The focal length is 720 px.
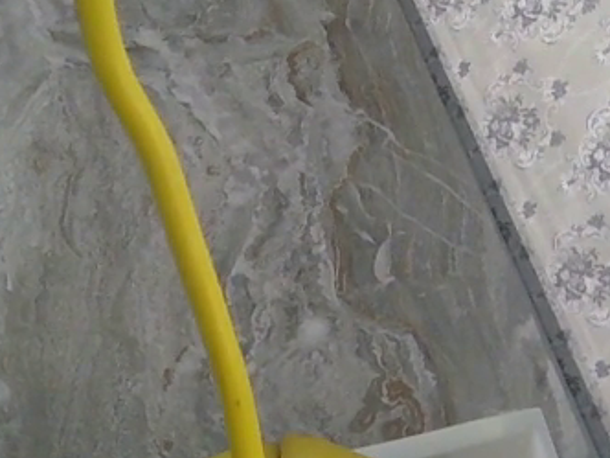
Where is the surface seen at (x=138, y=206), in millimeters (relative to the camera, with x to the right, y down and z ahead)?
(-94, -12, 399)

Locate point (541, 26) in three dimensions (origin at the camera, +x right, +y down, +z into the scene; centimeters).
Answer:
(15.6, -13.4, 47.8)

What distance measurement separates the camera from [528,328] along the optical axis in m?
0.49

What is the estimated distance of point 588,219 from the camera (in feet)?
1.55

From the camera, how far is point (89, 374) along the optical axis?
13.91 inches

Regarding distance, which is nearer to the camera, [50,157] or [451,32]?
[50,157]

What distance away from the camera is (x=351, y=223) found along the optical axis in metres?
0.46

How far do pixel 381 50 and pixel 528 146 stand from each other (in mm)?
127

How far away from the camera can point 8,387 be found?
0.34m

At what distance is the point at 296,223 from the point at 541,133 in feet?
0.60

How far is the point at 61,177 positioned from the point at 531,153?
0.31 m

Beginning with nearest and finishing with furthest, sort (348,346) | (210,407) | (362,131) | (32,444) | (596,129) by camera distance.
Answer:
(32,444) < (210,407) < (348,346) < (596,129) < (362,131)

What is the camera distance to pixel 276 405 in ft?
1.28

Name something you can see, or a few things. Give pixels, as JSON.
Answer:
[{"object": "yellow cord", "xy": [162, 184]}]

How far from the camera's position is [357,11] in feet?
1.76

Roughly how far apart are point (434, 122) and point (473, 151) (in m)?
0.04

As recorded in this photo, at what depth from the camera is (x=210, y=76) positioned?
455mm

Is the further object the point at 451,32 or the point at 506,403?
the point at 451,32
